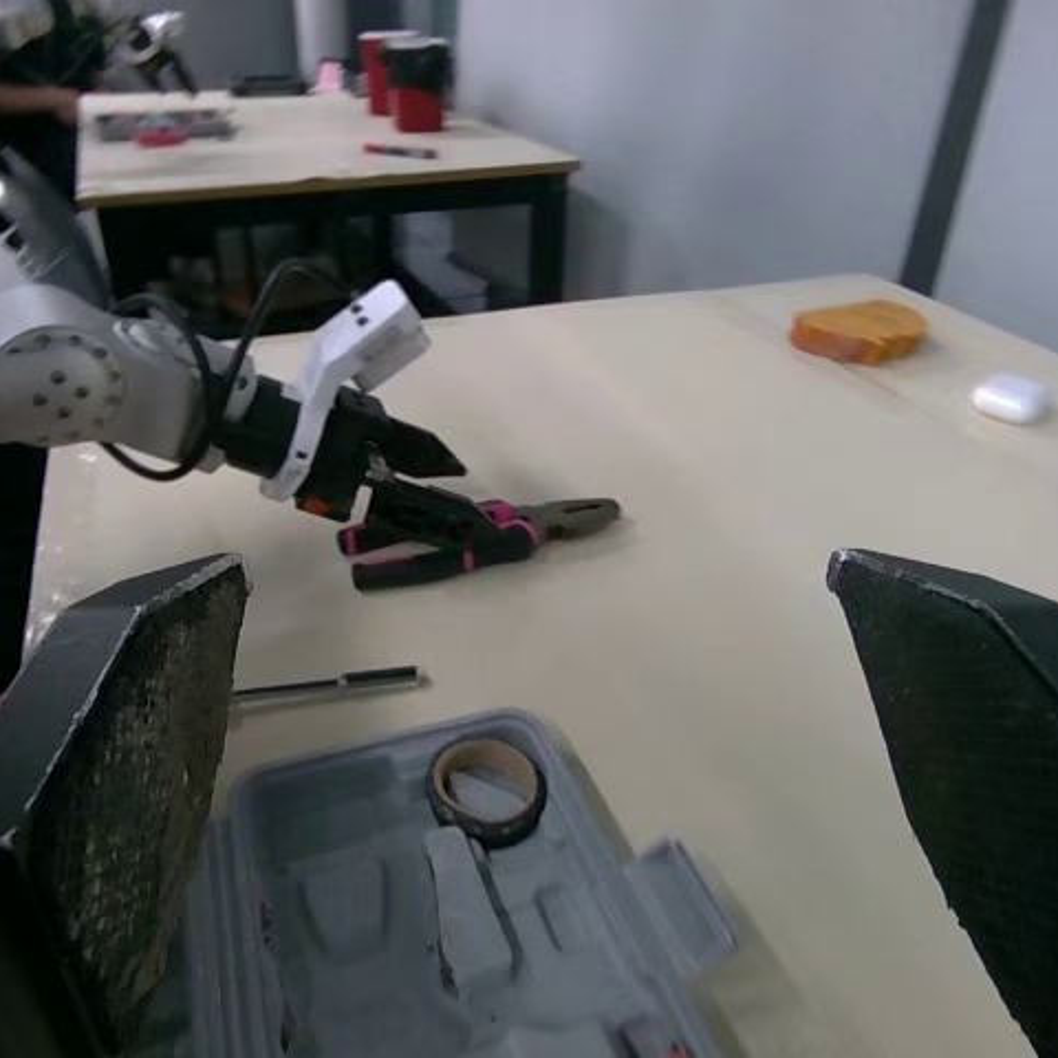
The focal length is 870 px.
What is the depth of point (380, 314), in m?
0.398
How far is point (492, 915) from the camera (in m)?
0.269
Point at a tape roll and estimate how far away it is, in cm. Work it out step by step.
Position in the image: (492, 754)
Endpoints: (435, 763), (538, 817)
Size in pixels = √((538 - 435)² + (817 - 763)²) = 116 px
True size ≈ 4.2 cm
Distance from the camera = focal length × true size / size in pixels = 870 × 4.2 / 116 = 31.5 cm
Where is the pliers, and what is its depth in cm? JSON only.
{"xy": [523, 530], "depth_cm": 44.3}
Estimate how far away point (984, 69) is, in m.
0.806
